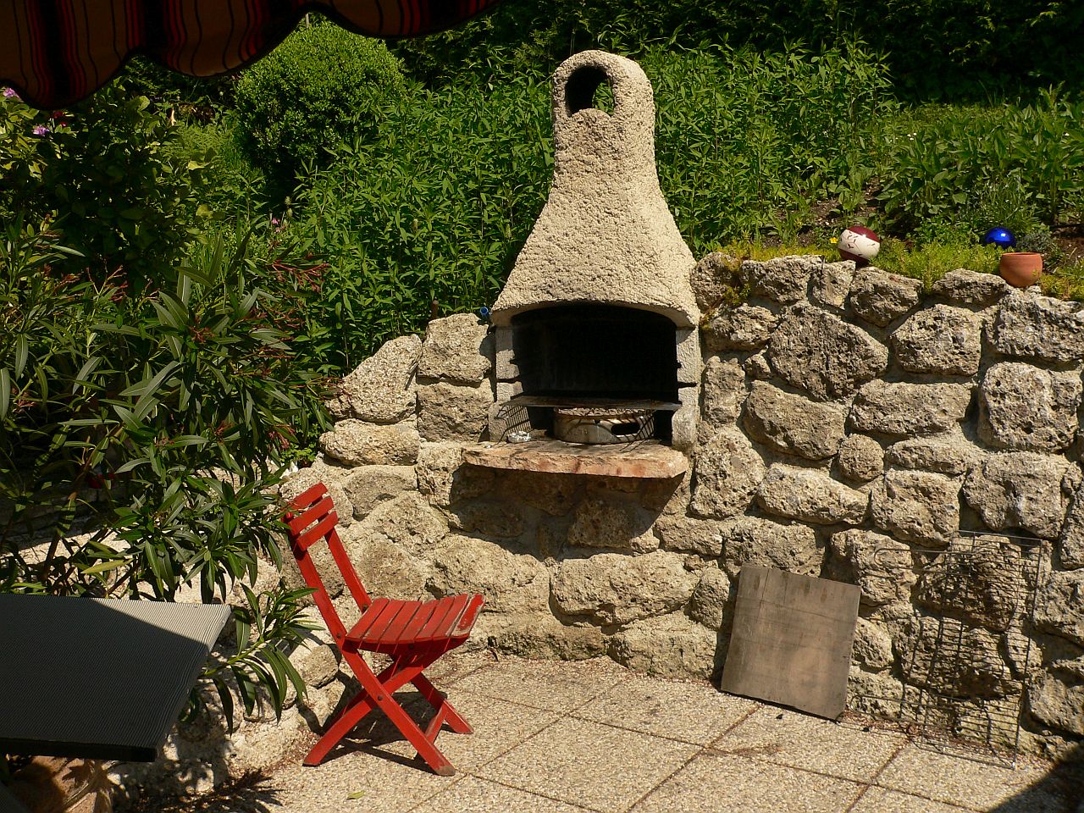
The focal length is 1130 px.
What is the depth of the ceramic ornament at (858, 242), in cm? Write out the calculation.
Edge pixels: (837, 244), (880, 244)
True size ≈ 14.6 cm
Size in the image = 880 - 837 = 43 px
Distance from the camera = focal length · true size / size in the image = 1130 · 14.6 / 43 = 383.7 cm
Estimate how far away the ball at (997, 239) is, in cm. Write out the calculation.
Edge pixels: (984, 235), (1015, 242)
True size ≈ 10.7 cm
Size in the image = √((1015 - 984)² + (242 - 235)²) = 32 px
Distance from the camera = focal length · true size / size in the image = 1130 · 10.7 / 32 = 377.8 cm
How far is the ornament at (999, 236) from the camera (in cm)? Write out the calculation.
Edge pixels: (984, 236), (1016, 242)
True size ≈ 10.8 cm
Size in the image = √((1016 - 984)² + (242 - 236)²) = 33 px
Distance from the camera = focal length · true size / size in the image = 1130 · 10.8 / 33 = 369.8 cm
